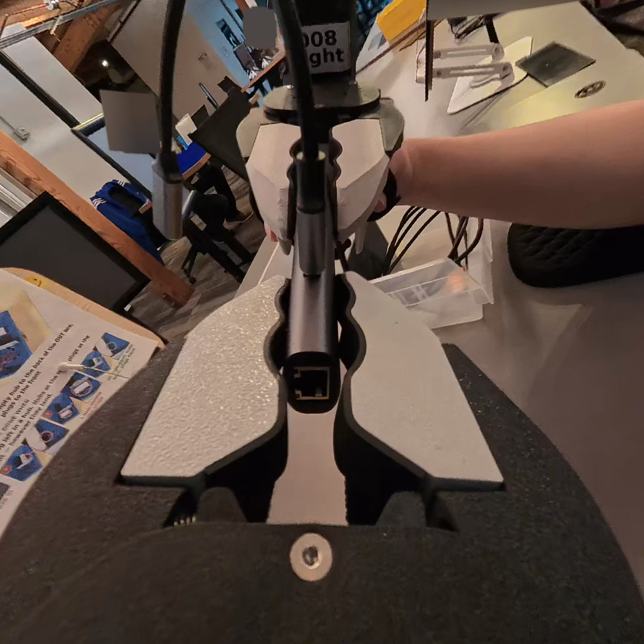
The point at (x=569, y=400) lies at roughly 11 inches from the camera.
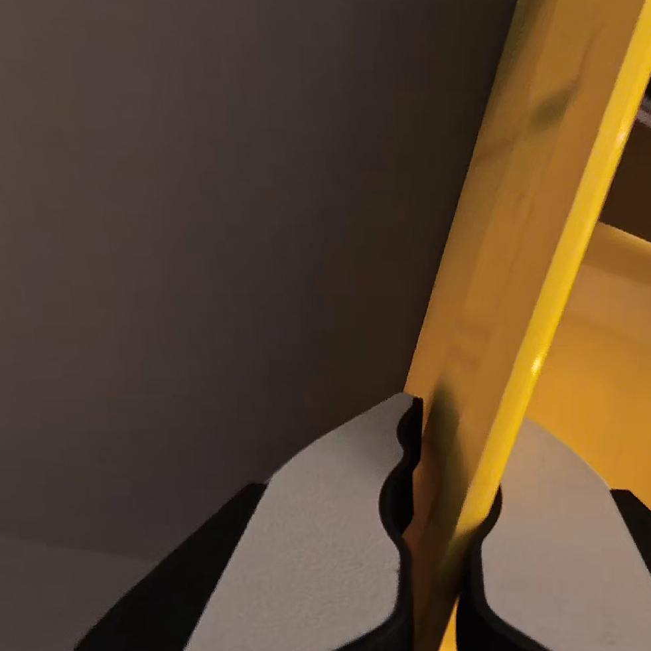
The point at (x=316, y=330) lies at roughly 7 inches from the camera.
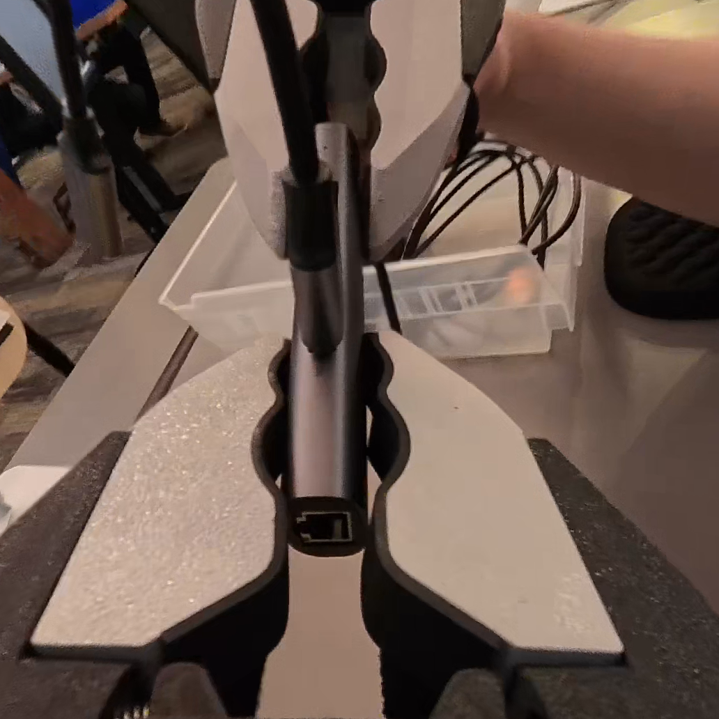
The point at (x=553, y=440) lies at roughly 13 inches from the camera.
